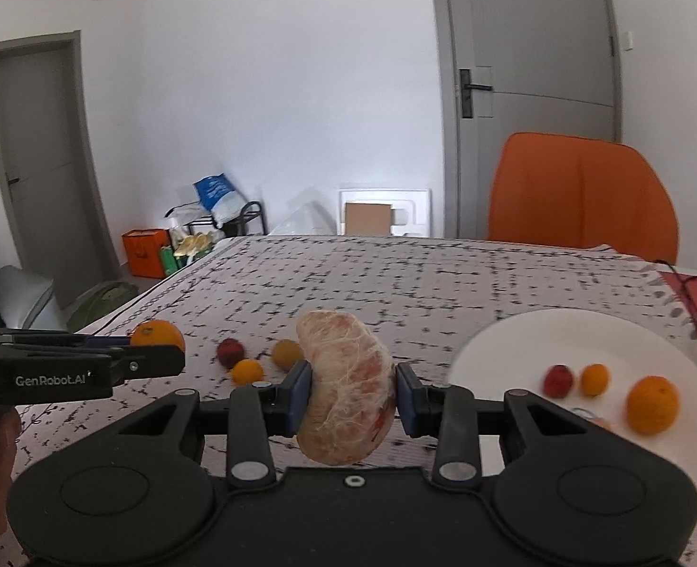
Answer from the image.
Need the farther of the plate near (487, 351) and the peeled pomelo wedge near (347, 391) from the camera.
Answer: The plate
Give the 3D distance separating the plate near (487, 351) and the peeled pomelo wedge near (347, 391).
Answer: 15.1 centimetres
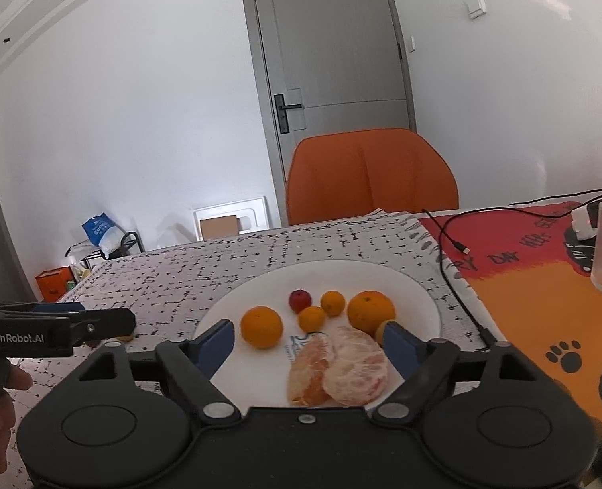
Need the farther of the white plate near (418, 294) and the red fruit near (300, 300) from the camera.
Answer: The red fruit
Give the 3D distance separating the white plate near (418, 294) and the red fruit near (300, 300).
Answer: 11.6 centimetres
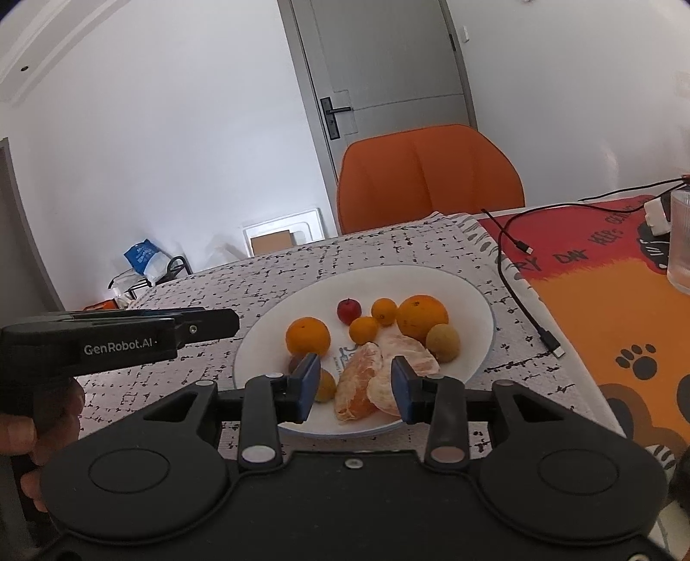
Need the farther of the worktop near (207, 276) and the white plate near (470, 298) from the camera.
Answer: The worktop
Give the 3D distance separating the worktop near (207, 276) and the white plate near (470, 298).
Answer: 49.0 centimetres
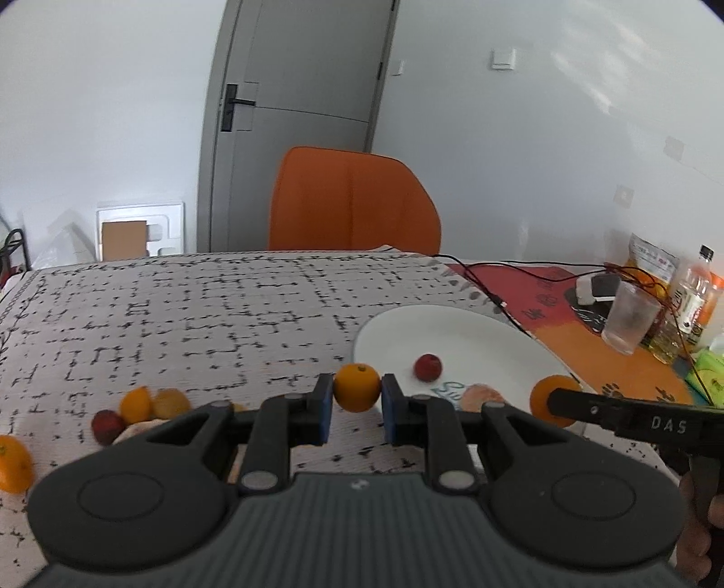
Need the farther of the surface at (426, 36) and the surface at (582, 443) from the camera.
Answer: The surface at (426, 36)
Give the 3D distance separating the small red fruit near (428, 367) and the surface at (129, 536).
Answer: 26.5 centimetres
